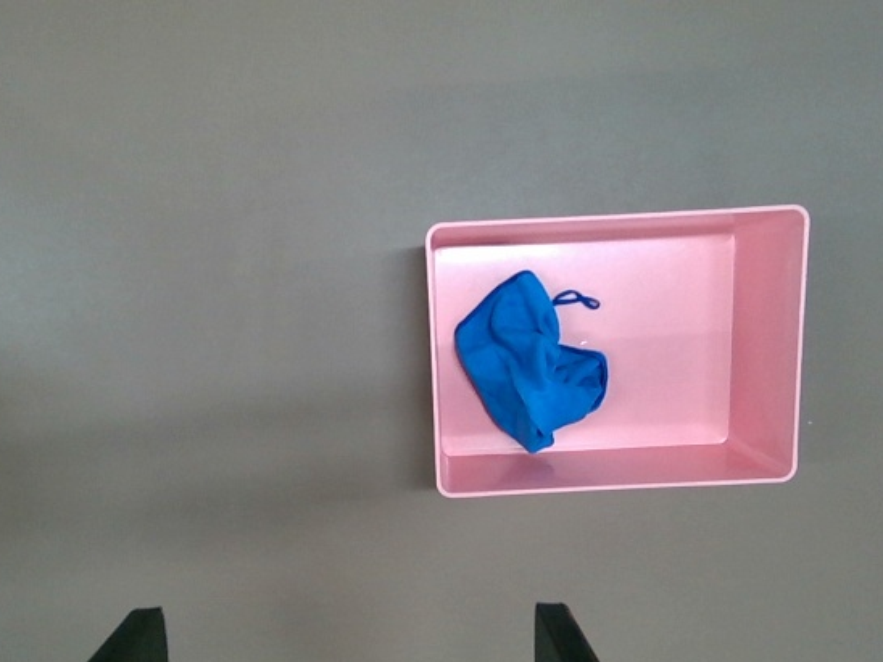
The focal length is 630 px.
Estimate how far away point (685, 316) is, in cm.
62.7
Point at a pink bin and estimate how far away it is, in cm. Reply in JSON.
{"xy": [698, 322], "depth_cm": 62.8}
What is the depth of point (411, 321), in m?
0.634
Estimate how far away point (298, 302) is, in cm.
63.4
